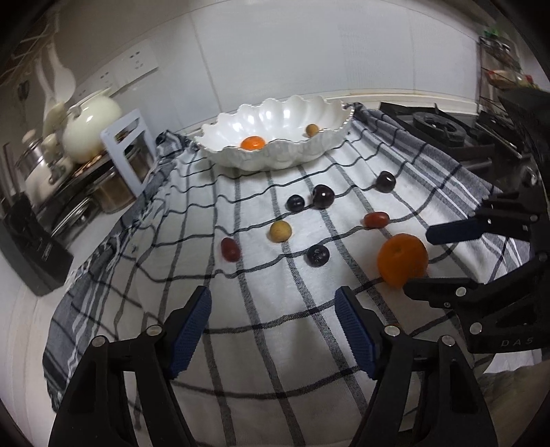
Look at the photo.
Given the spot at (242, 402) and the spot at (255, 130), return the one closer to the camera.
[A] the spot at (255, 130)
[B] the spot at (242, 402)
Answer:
B
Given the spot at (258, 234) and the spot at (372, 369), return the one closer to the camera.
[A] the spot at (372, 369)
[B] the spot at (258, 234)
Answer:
A
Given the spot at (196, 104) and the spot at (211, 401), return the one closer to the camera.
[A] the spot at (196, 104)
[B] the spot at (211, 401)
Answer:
B
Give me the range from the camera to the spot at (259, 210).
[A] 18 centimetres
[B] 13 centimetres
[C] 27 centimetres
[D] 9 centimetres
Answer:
C
